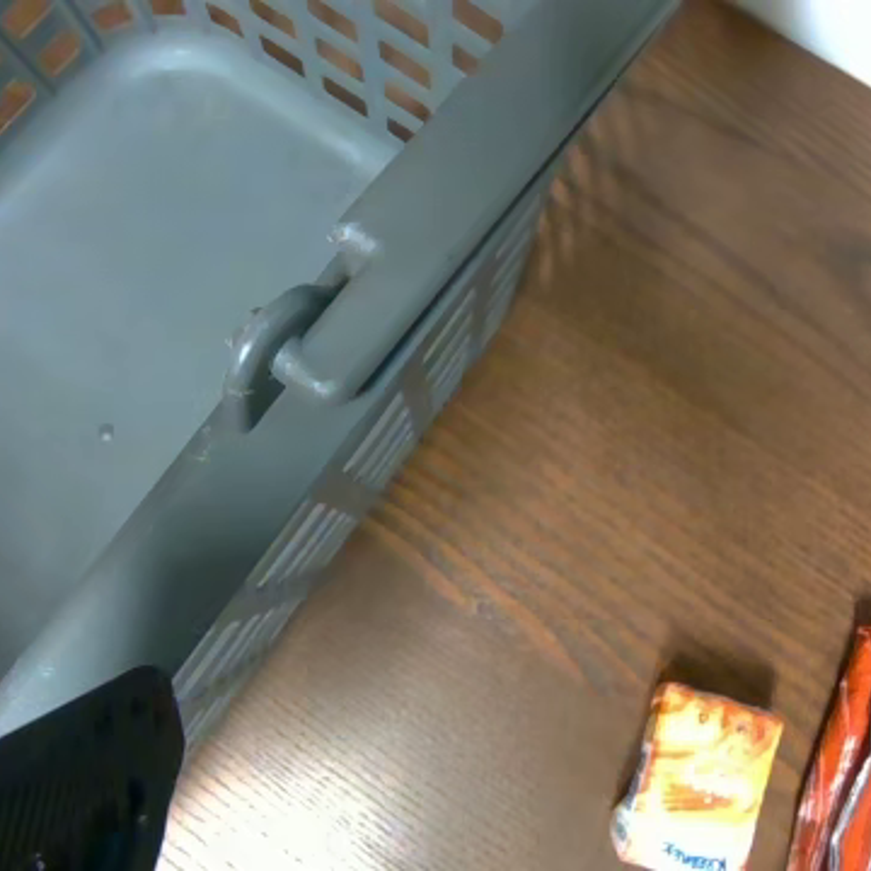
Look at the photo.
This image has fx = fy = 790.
Is the orange packet at (x=688, y=814) rightward of where the gripper currently is? Return JSON. -> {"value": true}
Does the TCP fall short of the grey basket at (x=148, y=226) after 7.8 in along its heading? Return JSON. -> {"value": true}
The grey basket: left or right of the hand? Return JSON. -> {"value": "left"}
please estimate depth for the orange packet at (x=688, y=814)
(Unit: inches) Return JSON. -> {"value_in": 12.6}
